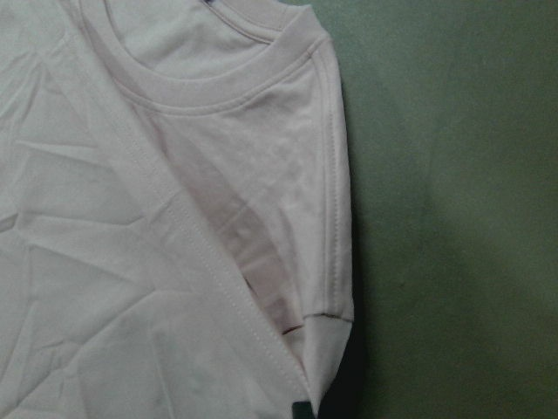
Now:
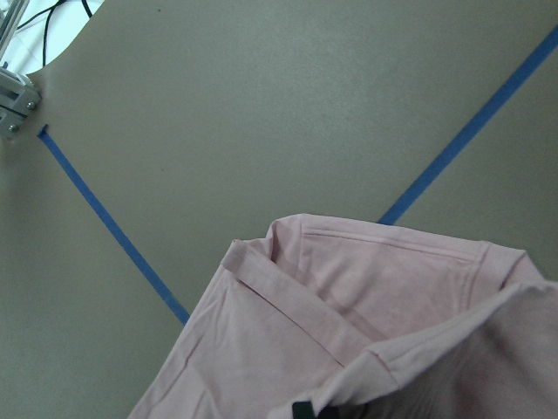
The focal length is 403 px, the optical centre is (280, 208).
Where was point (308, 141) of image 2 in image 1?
out of view
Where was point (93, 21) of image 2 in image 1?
out of view
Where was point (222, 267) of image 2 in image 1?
out of view
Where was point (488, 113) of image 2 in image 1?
out of view
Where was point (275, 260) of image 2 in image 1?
out of view
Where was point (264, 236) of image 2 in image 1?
out of view
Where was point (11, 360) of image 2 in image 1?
out of view
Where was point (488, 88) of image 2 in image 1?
out of view
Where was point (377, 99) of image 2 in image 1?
out of view
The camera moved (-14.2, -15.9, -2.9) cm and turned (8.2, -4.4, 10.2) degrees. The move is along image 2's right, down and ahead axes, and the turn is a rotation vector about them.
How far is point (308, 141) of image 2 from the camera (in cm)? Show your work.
In image 1: out of view, so can't triangulate
Depth by eye ≈ 33.3 cm
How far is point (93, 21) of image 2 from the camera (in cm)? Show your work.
In image 1: out of view, so can't triangulate
Depth by eye ≈ 45.7 cm
